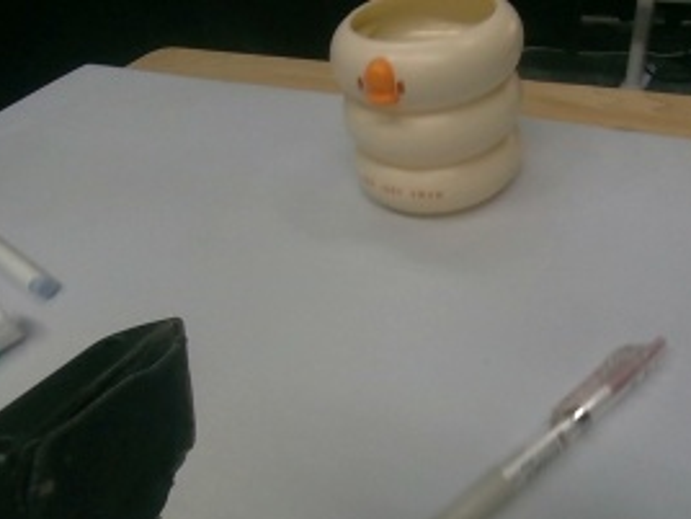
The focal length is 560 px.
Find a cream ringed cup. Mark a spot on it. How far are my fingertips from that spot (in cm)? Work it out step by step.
Where the fingertips would meet: at (451, 342), depth ≈ 11.2 cm
Cream ringed cup: at (429, 104), depth ≈ 27.7 cm
Forward = object depth - fingertip depth = 27.7 - 11.2 = 16.5 cm
Right of the fingertips ≈ 0.2 cm
Down from the fingertips ≈ -10.8 cm
Total distance = √(forward² + right² + down²) = √(16.5² + 0.2² + (-10.8)²) = 19.7 cm
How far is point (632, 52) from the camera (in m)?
1.585
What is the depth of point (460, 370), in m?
0.254
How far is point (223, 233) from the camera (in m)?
0.349
